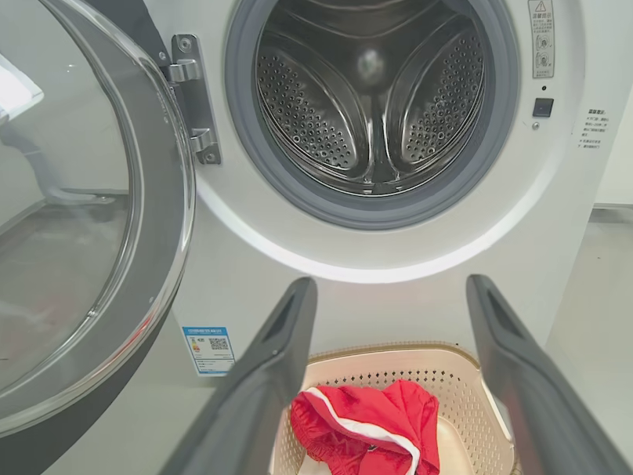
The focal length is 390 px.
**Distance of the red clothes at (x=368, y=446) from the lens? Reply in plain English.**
Roughly 42 cm.

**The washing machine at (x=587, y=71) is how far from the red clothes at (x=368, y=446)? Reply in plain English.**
Straight line: 46 cm.

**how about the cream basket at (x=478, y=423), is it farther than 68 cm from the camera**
no

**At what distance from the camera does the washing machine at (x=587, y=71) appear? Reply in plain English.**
About 34 cm from the camera.

